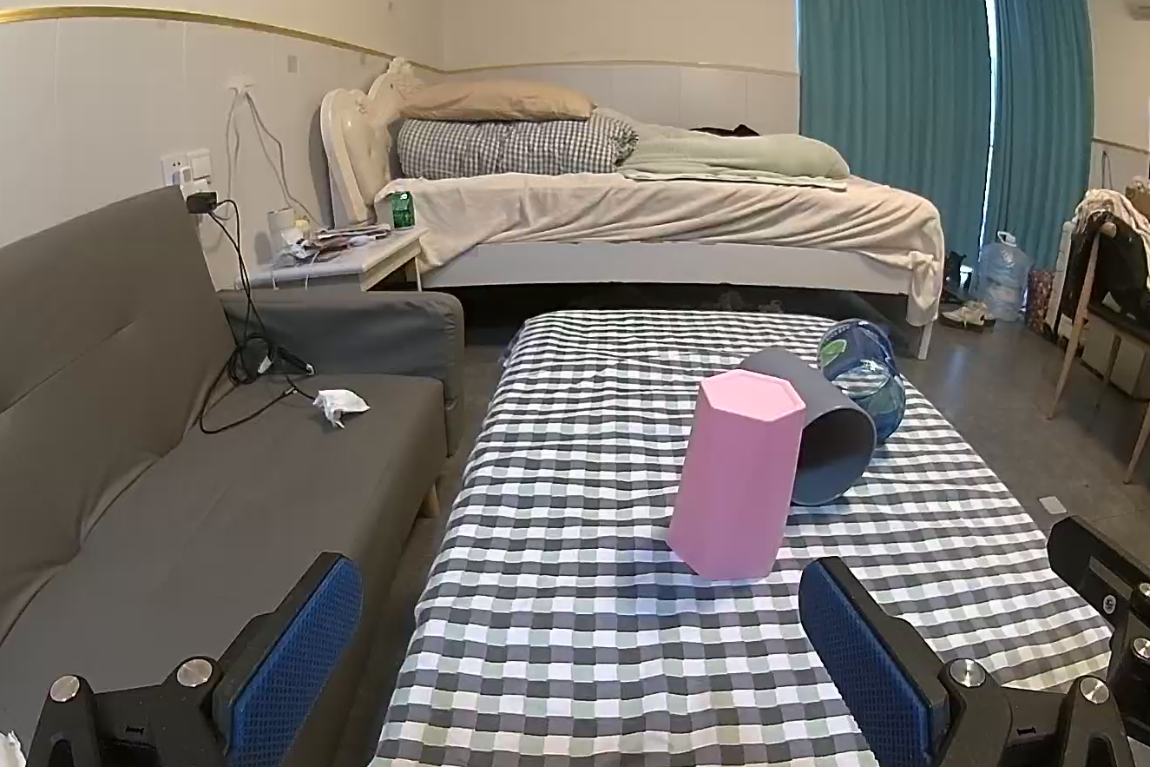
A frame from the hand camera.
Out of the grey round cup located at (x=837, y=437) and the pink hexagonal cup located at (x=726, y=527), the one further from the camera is the grey round cup.
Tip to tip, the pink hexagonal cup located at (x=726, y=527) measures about 10.7cm.
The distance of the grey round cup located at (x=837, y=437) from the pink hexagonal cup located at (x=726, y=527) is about 12.7cm.
